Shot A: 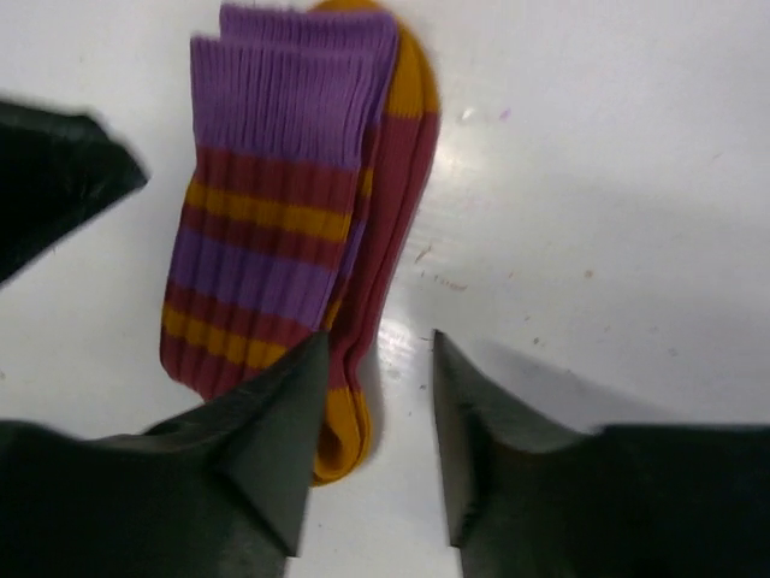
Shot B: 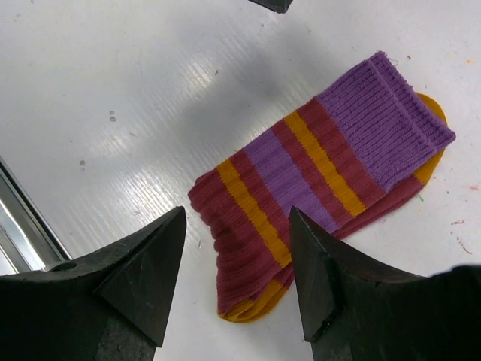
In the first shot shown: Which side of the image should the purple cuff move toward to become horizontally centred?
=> Right.
